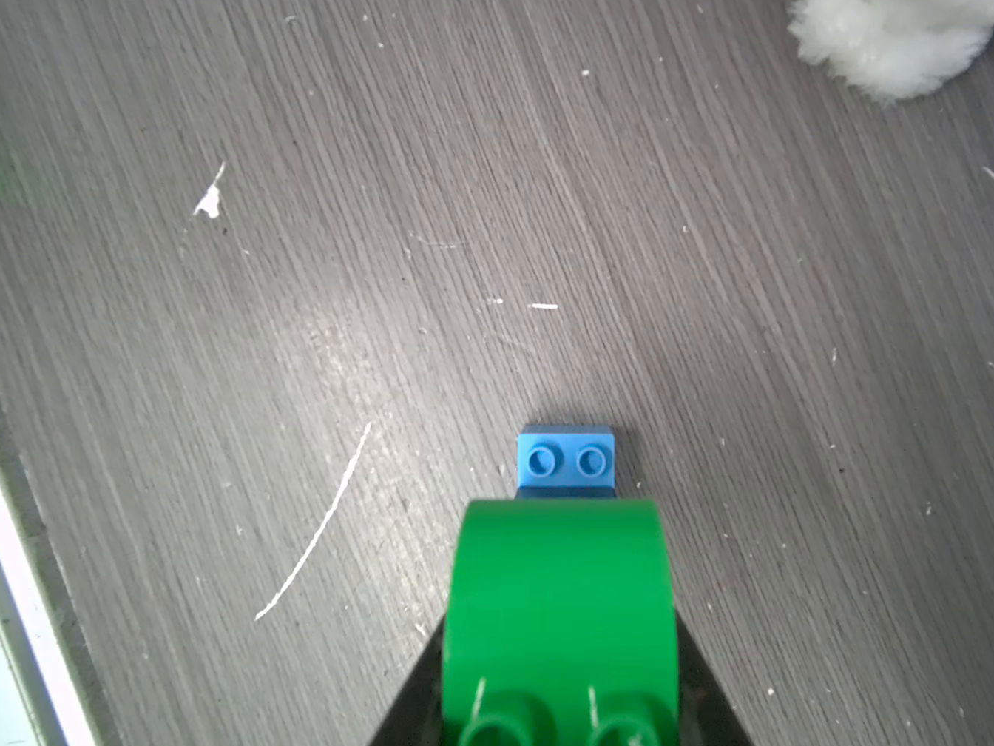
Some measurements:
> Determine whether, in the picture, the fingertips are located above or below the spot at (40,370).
Below
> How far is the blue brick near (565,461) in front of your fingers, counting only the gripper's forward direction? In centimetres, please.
About 6.3 centimetres
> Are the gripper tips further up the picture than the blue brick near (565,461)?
No
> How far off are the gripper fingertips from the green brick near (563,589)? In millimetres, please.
About 31 millimetres
